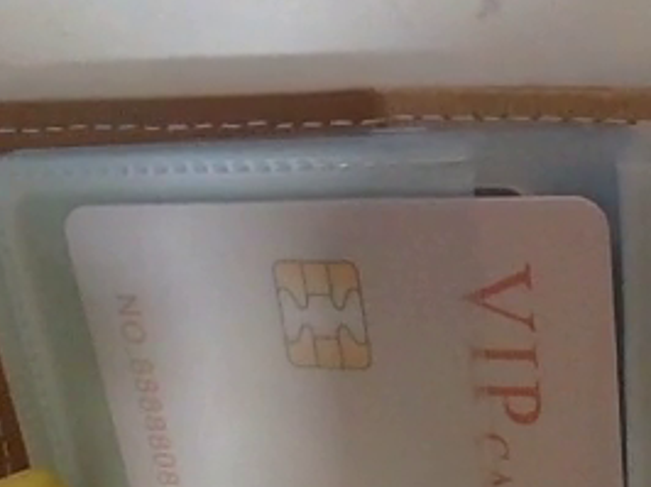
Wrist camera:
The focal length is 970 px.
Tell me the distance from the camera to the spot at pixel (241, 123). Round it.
About 4 inches.

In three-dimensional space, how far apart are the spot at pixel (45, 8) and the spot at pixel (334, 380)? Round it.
About 2 inches.

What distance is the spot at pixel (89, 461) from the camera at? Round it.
About 4 inches.

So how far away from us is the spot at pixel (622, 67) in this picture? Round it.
About 3 inches.

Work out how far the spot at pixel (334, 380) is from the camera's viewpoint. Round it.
About 4 inches.

